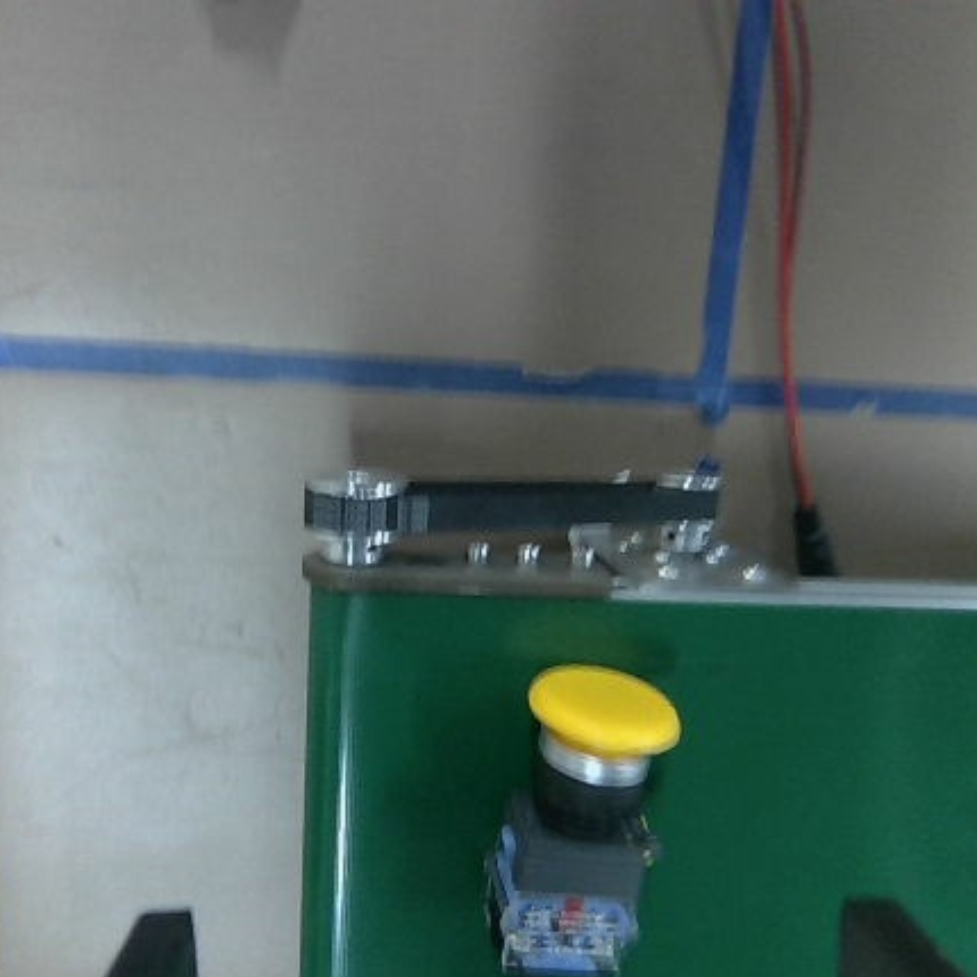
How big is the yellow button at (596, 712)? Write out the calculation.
Physical span ≈ 3.7 cm
Edge pixels: (532, 712), (675, 712)
Span in the image = 675 - 532 = 143 px
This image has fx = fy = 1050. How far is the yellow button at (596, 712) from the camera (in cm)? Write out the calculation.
Distance from the camera = focal length × physical span / span in the image = 1050 × 3.7 / 143 = 27.2 cm
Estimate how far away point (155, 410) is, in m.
0.326
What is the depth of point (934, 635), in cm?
29.1
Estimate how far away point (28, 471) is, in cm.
32.8
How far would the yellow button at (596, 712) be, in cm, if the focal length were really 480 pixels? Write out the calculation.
Distance from the camera = focal length × physical span / span in the image = 480 × 3.7 / 143 = 12.4 cm
